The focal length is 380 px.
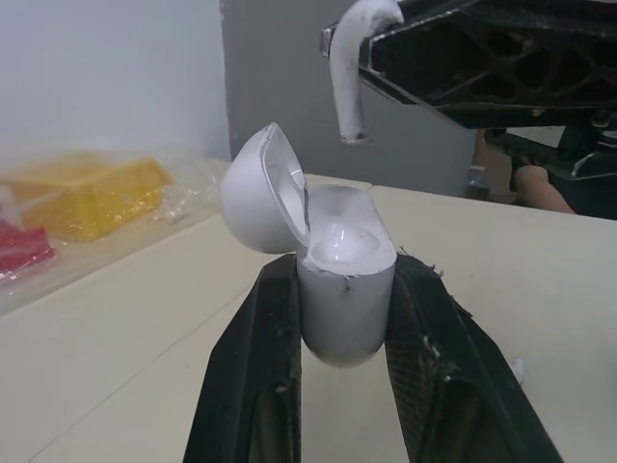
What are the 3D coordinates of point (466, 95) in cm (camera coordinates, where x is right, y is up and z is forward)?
(3.0, 2.7, 7.3)

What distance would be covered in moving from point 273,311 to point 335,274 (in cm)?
1.3

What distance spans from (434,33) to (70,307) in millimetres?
387

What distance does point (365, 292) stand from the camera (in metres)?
0.07

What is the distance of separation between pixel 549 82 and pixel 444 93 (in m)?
0.02

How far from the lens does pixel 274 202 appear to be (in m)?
0.07

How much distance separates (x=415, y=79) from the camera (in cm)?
7.2

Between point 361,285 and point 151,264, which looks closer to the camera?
point 361,285

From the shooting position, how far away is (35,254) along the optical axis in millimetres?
433

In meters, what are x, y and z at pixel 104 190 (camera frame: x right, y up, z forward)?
(-0.279, 0.056, 0.510)

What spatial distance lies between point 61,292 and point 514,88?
420 millimetres

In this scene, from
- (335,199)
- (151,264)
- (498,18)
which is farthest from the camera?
(151,264)

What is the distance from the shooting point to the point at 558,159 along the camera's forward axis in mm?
107

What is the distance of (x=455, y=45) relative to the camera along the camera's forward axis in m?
0.07

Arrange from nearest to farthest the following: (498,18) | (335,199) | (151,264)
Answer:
(498,18) → (335,199) → (151,264)

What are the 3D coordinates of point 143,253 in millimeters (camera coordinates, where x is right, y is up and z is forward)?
(-193, -24, 437)

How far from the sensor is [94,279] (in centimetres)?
38.9

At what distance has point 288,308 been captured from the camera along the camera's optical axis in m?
0.07

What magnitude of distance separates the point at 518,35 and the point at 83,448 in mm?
275

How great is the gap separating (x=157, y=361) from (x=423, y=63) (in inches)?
10.92

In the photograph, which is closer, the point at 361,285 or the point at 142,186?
the point at 361,285

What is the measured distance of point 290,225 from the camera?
77 mm

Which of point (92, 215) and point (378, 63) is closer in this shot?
point (378, 63)
